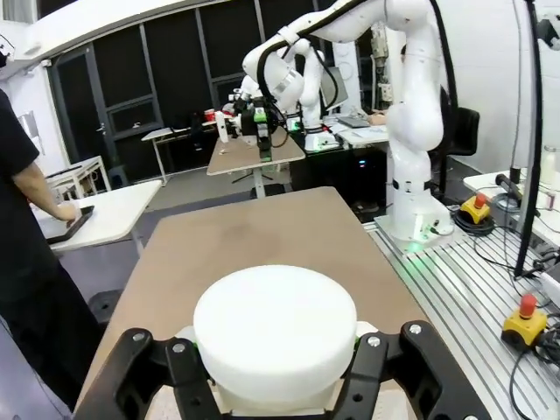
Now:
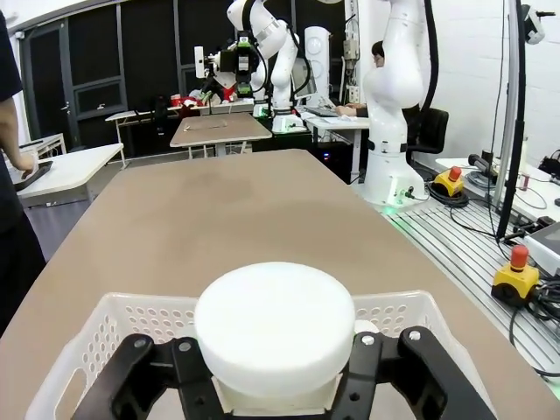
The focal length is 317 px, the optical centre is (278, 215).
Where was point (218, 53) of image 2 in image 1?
[238, 116]
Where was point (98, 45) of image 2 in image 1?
[126, 66]
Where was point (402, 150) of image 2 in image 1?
[425, 188]
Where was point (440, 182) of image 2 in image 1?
[466, 210]
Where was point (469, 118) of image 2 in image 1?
[501, 114]
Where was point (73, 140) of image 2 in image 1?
[112, 160]
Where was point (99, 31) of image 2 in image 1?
[125, 53]
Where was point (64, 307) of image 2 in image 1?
hidden
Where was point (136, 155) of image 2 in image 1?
[177, 169]
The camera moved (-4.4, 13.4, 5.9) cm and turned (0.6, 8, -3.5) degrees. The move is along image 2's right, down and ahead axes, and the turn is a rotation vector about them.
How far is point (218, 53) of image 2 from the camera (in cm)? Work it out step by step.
Match in image 1: (238, 116)
Lens distortion: too large to triangulate
Depth by eye ≈ 65.9 cm
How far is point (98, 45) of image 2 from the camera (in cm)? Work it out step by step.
Match in image 1: (126, 66)
Lens distortion: too large to triangulate
Depth by eye ≈ 360.1 cm
